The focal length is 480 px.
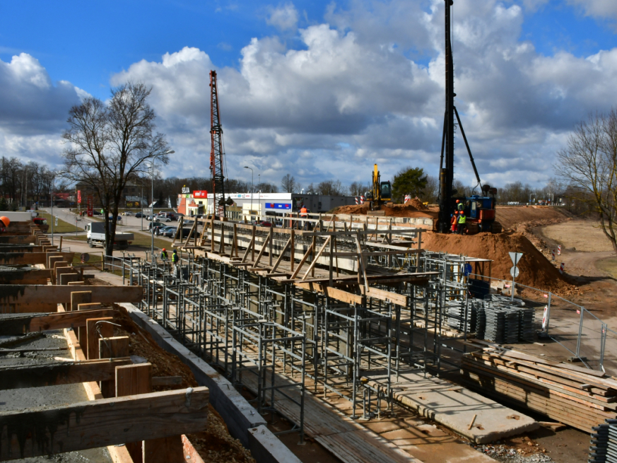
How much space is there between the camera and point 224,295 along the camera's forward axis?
17900 millimetres

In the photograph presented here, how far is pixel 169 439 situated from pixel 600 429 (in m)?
8.73

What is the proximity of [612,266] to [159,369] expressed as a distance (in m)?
39.9

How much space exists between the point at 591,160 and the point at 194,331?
26012mm

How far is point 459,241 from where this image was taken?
27.8m

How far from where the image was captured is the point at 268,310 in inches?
596

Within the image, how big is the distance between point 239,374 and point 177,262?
11.8 metres

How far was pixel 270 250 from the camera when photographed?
13.4 meters

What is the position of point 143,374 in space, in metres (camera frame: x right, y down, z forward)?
(-0.89, 0.77, 2.64)

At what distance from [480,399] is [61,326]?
10343mm

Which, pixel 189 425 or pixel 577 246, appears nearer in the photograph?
pixel 189 425

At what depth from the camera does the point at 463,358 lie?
545 inches

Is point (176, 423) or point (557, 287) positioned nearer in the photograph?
point (176, 423)

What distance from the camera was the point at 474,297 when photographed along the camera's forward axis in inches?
765

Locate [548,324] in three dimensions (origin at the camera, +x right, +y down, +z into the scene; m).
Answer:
(8.96, 3.49, 17.86)

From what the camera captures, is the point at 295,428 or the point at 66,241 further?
the point at 66,241

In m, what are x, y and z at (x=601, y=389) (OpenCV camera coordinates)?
(6.39, 3.45, 10.40)

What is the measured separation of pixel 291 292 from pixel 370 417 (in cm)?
414

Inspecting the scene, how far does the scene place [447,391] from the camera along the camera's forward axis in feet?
39.6

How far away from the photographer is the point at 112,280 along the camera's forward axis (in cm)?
2765

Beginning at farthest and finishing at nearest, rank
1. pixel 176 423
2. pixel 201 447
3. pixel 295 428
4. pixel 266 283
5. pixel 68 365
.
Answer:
pixel 266 283
pixel 295 428
pixel 201 447
pixel 68 365
pixel 176 423

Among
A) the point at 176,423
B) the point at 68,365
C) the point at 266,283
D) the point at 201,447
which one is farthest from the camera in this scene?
the point at 266,283

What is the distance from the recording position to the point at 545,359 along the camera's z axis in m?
11.9
